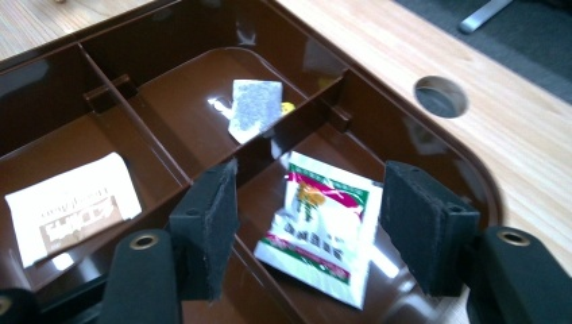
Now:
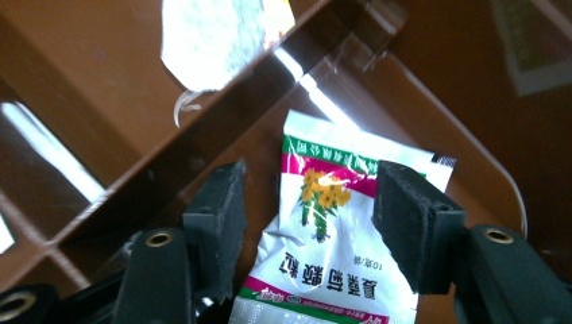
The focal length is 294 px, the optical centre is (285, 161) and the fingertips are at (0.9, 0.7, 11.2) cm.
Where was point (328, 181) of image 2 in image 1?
[312, 190]
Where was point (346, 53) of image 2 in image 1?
[324, 132]
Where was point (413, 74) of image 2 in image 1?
[362, 143]
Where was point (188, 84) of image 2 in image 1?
[239, 141]
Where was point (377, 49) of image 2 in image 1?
[340, 130]
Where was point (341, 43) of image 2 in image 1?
[321, 127]
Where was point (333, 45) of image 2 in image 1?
[316, 127]
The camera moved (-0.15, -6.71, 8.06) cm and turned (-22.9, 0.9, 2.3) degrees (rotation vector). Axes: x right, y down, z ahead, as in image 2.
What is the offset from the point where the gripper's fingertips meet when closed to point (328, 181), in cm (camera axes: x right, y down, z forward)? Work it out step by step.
In image 1: (312, 190)
Lens distortion: small
Corrected for the turn = (312, 190) rotated by (22.9, -0.9, -2.3) degrees = (307, 69)
Shift in y = 69 − 181 = -112 px
Pixels from centre = 69 − 161 = -92 px
Depth = (focal length × move down − pixels from centre × move ahead) / shift = (294 × (-6.71) − (-92) × 8.06) / (-112) = (-1972.74 − (-741.52)) / (-112) = -1231.22 / (-112) = 11.0 cm
Right of the camera = (x − centre x) × depth / focal length = (328 − 285) × 11.0 / 294 = 1.6 cm
Down from the camera = (y − centre y) × depth / focal length = (181 − 161) × 11.0 / 294 = 0.7 cm
From the fingertips = (right, down, depth) − fingertips = (1.6, 0.7, 11.0) − (0.9, 0.7, 11.2) = (0.7, 0.0, -0.2) cm
Between the fingers? yes
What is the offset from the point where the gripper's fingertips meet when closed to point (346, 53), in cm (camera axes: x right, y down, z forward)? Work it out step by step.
In image 1: (324, 132)
Lens distortion: small
Corrected for the turn = (324, 132) rotated by (22.9, -0.9, -2.3) degrees = (320, 0)
Shift in y = 0 − 53 = -53 px
Pixels from centre = 0 − 161 = -161 px
Depth = (focal length × move down − pixels from centre × move ahead) / shift = (294 × (-6.71) − (-161) × 8.06) / (-53) = (-1972.74 − (-1297.66)) / (-53) = -675.08 / (-53) = 12.7 cm
Right of the camera = (x − centre x) × depth / focal length = (346 − 285) × 12.7 / 294 = 2.6 cm
Down from the camera = (y − centre y) × depth / focal length = (53 − 161) × 12.7 / 294 = -4.7 cm
From the fingertips = (right, down, depth) − fingertips = (2.6, -4.7, 12.7) − (0.9, 0.7, 11.2) = (1.7, -5.4, 1.5) cm
Between the fingers? no
